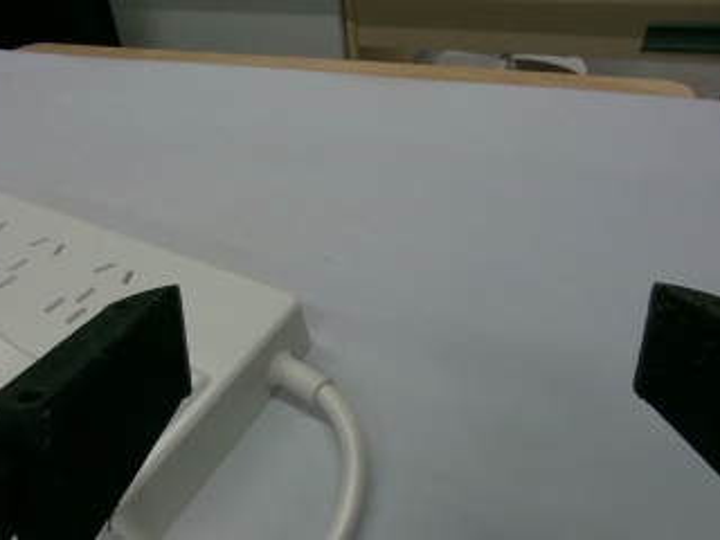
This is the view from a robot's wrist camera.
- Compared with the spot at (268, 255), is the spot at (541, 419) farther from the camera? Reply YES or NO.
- NO.
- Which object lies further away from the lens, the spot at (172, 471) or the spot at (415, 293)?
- The spot at (415, 293).
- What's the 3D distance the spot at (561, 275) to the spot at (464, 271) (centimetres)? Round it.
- 4 cm.
